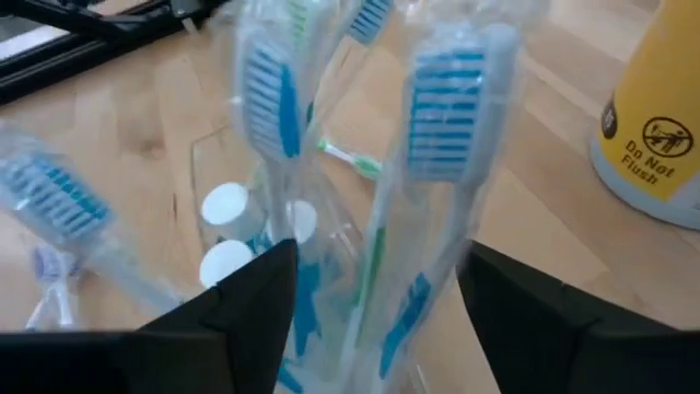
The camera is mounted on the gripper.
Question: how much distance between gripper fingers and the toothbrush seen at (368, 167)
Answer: 169mm

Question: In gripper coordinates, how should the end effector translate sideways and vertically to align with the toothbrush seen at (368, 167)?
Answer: right by 4mm; down by 21mm

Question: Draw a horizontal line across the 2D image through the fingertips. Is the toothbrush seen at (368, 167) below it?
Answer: no

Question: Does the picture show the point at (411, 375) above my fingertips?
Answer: no

